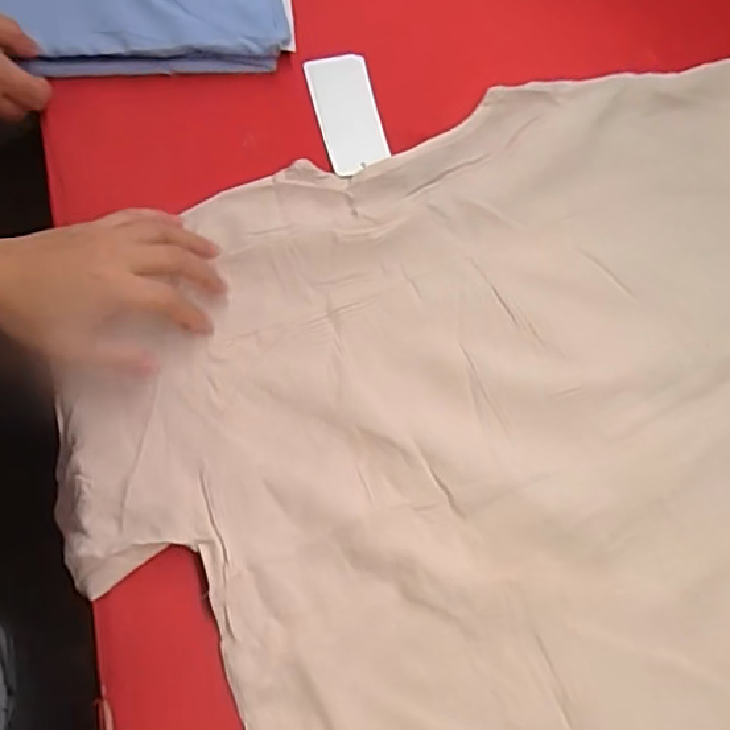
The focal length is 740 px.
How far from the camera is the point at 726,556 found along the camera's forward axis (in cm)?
47.3

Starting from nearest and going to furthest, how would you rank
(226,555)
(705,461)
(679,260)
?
(226,555) → (705,461) → (679,260)

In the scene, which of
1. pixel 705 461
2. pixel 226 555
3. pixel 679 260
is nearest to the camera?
pixel 226 555

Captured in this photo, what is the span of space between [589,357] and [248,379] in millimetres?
225

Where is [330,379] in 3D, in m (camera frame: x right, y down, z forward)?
(-0.024, 0.009, 0.490)

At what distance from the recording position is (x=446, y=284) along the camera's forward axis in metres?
0.524

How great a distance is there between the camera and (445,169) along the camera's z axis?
56.6 centimetres

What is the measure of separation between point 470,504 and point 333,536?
8.5 centimetres

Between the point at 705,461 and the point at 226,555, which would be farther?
the point at 705,461

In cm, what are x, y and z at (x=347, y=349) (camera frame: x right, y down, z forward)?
(-1.3, -1.2, 50.3)

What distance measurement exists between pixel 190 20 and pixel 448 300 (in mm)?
306

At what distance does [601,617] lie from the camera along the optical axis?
45.4cm

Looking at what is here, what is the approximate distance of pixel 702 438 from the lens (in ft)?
1.639

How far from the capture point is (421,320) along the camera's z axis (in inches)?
20.25

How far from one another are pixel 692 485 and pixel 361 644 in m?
0.223

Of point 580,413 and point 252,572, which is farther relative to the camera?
point 580,413

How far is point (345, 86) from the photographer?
629 millimetres

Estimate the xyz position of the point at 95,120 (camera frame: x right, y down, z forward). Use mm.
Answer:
(-211, -191, 549)

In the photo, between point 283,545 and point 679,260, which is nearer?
point 283,545

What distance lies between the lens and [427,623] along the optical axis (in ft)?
1.448

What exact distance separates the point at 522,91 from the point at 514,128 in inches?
1.38

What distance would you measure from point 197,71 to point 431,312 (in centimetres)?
28.5

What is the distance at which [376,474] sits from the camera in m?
0.469
